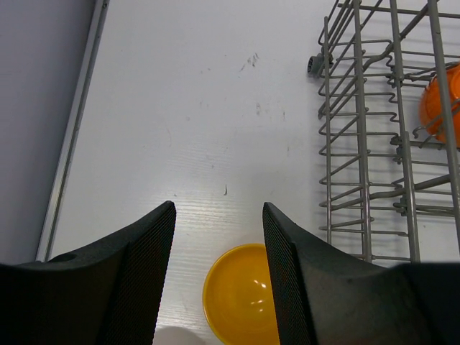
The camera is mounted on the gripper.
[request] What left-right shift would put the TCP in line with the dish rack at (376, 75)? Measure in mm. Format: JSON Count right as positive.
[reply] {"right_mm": 223}
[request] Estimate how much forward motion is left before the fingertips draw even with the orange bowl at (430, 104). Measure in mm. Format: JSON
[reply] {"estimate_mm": 216}
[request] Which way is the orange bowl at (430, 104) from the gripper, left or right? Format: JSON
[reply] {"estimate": "right"}
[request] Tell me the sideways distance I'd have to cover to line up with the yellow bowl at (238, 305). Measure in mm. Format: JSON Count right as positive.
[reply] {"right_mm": 18}
